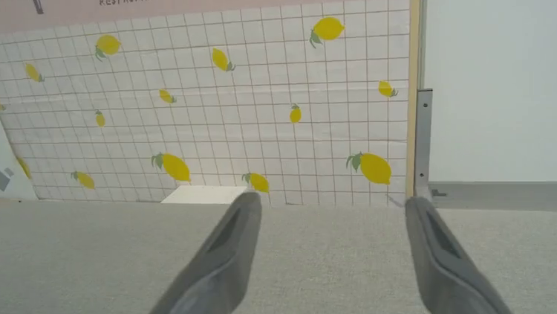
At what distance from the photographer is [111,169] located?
3.934 feet

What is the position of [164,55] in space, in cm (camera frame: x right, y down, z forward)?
(-28.9, -26.1, 99.7)

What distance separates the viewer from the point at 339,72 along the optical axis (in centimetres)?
88.2

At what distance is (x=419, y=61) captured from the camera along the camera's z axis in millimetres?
883

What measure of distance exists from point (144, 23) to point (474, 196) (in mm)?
1062

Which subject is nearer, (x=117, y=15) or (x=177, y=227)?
(x=177, y=227)

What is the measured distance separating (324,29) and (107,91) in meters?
0.636

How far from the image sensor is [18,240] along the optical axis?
500mm

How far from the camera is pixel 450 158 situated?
106.7 cm

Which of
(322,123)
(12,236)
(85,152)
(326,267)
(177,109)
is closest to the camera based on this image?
(326,267)

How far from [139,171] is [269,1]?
25.33 inches

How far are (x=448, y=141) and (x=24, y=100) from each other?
1.278 metres

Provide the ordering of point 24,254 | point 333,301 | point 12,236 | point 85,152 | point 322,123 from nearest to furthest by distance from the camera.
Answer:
point 333,301
point 24,254
point 12,236
point 322,123
point 85,152

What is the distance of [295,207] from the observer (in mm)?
488

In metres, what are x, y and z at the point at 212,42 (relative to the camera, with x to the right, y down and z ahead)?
(-0.158, -0.282, 0.947)

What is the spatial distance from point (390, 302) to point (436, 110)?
2.794 ft

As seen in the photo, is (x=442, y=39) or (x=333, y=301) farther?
(x=442, y=39)

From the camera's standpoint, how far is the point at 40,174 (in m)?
1.291

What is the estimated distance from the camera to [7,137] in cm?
126.7

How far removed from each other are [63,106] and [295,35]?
2.413 ft

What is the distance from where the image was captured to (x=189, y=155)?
1097 mm

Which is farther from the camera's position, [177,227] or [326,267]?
[177,227]

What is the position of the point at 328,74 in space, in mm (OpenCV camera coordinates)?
(125, -200, 891)
